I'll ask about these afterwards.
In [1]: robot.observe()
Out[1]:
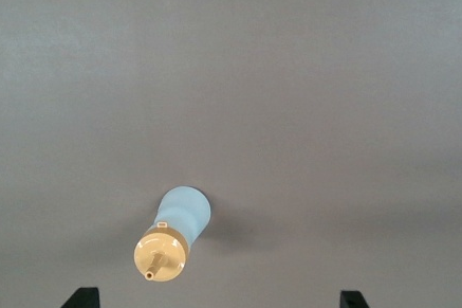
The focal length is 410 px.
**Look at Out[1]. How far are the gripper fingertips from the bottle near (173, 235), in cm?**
Approximately 26.0 cm.

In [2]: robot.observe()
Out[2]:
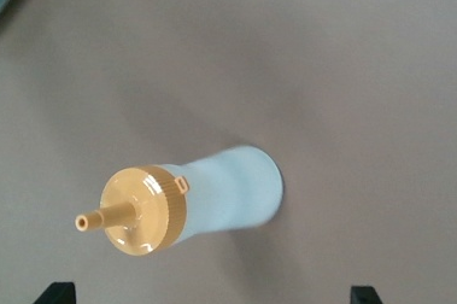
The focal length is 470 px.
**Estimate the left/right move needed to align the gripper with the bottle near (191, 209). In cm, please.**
Left by 2.3 cm.

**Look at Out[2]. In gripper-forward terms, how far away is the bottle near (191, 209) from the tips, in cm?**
Approximately 12.4 cm.

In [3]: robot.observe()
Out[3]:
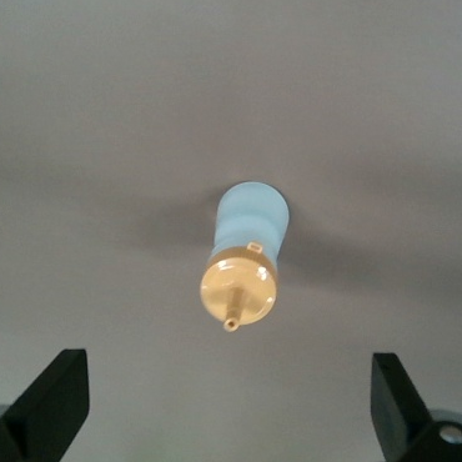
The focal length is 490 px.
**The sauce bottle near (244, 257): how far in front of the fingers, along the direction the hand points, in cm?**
Approximately 18.1 cm.

